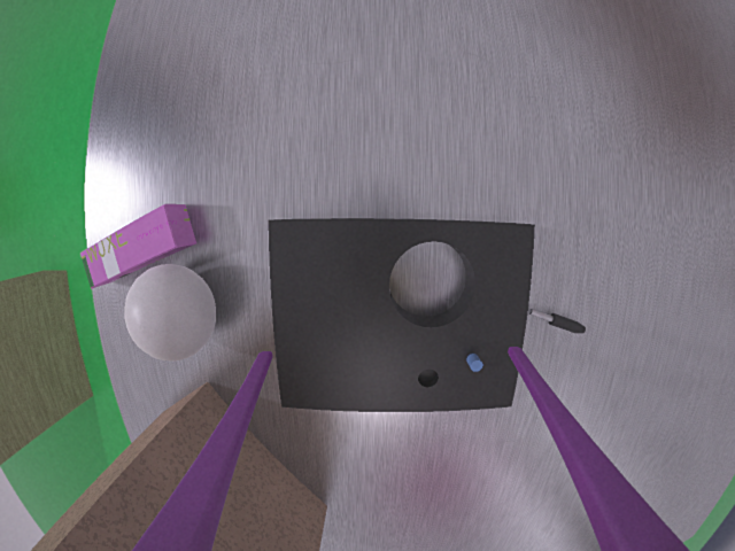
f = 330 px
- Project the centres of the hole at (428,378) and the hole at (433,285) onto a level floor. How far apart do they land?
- ~54 mm.
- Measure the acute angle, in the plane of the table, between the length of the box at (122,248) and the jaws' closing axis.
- ~17 deg.
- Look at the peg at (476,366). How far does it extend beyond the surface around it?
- ~9 mm.
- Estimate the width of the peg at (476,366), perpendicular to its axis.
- ~7 mm.
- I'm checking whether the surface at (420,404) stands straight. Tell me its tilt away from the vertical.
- ~90 deg.
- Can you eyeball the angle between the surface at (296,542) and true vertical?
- ~0 deg.
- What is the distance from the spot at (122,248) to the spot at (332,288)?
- ~138 mm.
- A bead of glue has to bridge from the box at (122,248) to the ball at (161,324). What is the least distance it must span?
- ~6 mm.
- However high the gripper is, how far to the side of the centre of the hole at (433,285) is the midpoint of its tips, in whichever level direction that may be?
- ~28 mm.
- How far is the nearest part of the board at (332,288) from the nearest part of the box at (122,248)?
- ~56 mm.
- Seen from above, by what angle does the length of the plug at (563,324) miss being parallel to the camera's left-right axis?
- ~18 deg.
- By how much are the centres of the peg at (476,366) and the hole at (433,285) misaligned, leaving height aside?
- ~49 mm.
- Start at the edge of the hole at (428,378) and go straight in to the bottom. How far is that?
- ~7 mm.
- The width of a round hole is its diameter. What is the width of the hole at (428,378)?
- ~12 mm.
